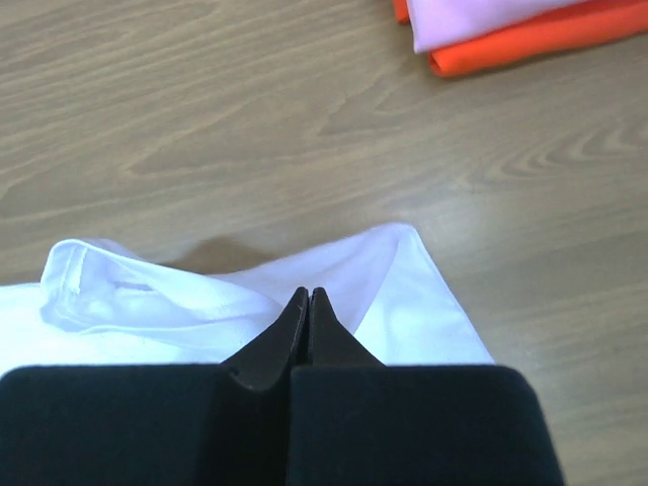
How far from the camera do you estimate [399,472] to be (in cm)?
2.9

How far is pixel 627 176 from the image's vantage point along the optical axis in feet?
0.802

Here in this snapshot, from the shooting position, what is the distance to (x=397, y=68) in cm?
25.8

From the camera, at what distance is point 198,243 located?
0.267m

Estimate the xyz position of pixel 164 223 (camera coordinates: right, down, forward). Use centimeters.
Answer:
(-11.0, -1.5, 26.9)

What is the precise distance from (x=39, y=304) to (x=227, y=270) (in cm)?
13.4

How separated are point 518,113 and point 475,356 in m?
0.156

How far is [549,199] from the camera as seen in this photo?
0.814 ft

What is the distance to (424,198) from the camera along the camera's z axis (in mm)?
255

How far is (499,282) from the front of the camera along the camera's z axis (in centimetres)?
25.0

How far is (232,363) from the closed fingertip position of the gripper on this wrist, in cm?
7.0

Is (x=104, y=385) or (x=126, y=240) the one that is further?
(x=126, y=240)

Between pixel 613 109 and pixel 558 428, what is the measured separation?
0.663 ft

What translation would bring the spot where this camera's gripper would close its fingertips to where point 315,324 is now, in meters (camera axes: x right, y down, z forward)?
(0.003, 0.001, -0.045)

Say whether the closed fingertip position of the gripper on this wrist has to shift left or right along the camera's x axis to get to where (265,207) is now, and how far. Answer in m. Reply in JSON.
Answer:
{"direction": "left", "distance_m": 0.034}

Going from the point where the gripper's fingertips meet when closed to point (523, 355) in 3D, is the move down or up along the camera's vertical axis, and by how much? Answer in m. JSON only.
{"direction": "down", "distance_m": 0.050}

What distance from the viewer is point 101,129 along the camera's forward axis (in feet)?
0.900

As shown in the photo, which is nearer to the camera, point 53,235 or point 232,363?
point 232,363

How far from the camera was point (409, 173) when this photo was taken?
0.256 meters

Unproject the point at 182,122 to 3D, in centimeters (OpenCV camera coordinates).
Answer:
(-9.8, -8.4, 27.0)

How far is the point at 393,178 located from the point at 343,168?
0.108 ft

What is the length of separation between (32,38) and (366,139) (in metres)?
0.249

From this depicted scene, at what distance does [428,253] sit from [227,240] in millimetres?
132

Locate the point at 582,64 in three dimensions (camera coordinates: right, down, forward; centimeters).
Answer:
(16.2, -11.4, 24.8)

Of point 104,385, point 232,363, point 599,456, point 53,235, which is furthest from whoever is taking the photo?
point 53,235

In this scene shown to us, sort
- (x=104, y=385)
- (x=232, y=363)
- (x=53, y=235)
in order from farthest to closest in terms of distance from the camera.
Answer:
(x=53, y=235) > (x=232, y=363) > (x=104, y=385)

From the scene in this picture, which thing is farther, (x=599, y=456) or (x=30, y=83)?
(x=30, y=83)
